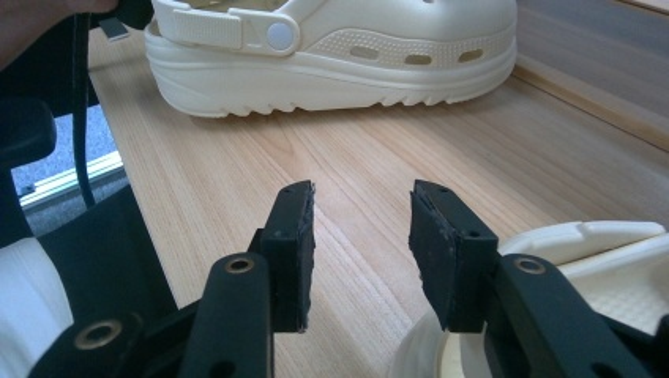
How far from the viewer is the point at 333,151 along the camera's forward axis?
0.235m

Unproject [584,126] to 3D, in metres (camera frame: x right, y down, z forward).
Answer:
(0.179, -0.044, 0.243)

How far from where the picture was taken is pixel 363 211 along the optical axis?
202 mm

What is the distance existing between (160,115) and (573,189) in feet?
0.970

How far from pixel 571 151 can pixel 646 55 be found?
15.8 centimetres

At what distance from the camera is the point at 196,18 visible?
0.657 feet

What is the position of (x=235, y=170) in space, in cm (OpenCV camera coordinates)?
(-6.5, -1.2, 22.7)

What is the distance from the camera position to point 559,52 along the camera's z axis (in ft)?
0.998

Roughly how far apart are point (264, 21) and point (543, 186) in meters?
0.196

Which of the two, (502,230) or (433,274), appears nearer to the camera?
(433,274)

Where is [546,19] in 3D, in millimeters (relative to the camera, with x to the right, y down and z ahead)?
(217, -172, 346)

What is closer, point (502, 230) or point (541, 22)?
point (502, 230)

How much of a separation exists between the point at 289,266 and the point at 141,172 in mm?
199

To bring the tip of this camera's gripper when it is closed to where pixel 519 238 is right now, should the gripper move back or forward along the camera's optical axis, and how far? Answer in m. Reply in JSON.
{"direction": "back", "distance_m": 0.019}

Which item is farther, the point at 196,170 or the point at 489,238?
the point at 196,170

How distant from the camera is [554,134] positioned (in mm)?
240

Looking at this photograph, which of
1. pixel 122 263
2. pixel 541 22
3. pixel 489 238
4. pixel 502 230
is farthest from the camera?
pixel 541 22

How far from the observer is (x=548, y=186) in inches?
8.23

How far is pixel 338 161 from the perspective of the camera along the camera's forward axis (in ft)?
0.752

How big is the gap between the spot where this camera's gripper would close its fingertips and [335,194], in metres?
0.099

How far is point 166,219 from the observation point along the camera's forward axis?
0.203m

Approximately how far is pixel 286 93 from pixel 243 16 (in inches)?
2.20

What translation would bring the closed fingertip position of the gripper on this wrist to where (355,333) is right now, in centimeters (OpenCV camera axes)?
(0.1, 6.0, 4.5)

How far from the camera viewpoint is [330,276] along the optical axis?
176 mm

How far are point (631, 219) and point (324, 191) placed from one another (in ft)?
0.576

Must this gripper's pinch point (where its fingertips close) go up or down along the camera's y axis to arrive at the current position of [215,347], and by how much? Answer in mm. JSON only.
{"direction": "down", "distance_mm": 17}

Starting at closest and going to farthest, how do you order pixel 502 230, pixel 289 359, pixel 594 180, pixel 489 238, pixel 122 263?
1. pixel 489 238
2. pixel 289 359
3. pixel 502 230
4. pixel 594 180
5. pixel 122 263
